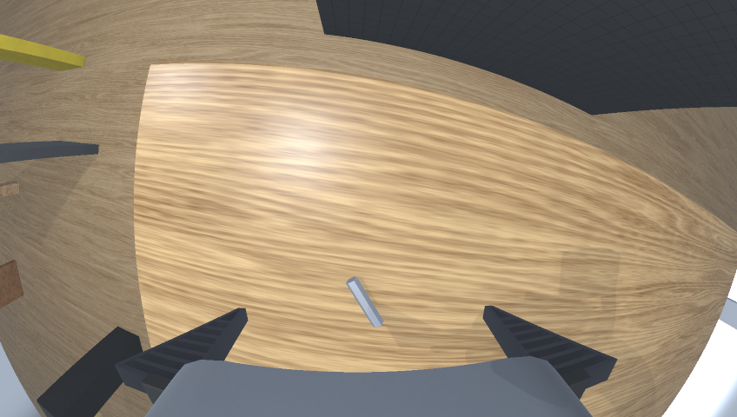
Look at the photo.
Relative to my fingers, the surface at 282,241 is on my left.
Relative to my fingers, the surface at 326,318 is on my left.
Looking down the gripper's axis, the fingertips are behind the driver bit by 7 centimetres.
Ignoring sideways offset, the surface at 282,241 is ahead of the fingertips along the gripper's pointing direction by 8 centimetres.
